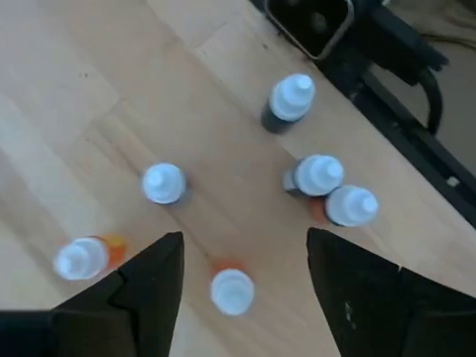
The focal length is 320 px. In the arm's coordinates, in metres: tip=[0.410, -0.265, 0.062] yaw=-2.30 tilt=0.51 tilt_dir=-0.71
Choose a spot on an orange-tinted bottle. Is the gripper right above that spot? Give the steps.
Orange-tinted bottle: pixel (233, 291)
Where the gripper would land: (235, 237)
Gap right in the image ≈ -0.003 m
Gap up in the image ≈ -0.021 m
Image right, in the arm's axes = (cos(yaw), sin(yaw)) = (cos(-2.30), sin(-2.30)) = (-0.666, -0.746)
Image up, in the arm's axes = (-sin(yaw), cos(yaw)) = (0.746, -0.666)
Move = gap right × image right + gap up × image up = -0.003 × (-0.666, -0.746) + (-0.021) × (0.746, -0.666) = (-0.014, 0.016) m
Target = tip + move = (0.410, -0.265) + (-0.014, 0.016) = (0.396, -0.249) m
Length of the move = √((-0.014)² + 0.016²) = 0.021 m
Lined up (within 0.02 m)? 0.021 ≥ 0.02, so no
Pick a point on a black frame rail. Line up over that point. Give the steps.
Black frame rail: pixel (410, 129)
Where the gripper would land: (235, 237)
Gap right in the image ≈ 0.095 m
Gap up in the image ≈ 0.057 m
Image right, in the arm's axes = (cos(yaw), sin(yaw)) = (cos(-2.30), sin(-2.30)) = (-0.666, -0.746)
Image up, in the arm's axes = (-sin(yaw), cos(yaw)) = (0.746, -0.666)
Move = gap right × image right + gap up × image up = 0.095 × (-0.666, -0.746) + 0.057 × (0.746, -0.666) = (-0.021, -0.109) m
Target = tip + move = (0.410, -0.265) + (-0.021, -0.109) = (0.389, -0.374) m
Length of the move = √((-0.021)² + (-0.109)²) = 0.111 m
Lined up already (within 0.02 m)? 0.111 ≥ 0.02, so no
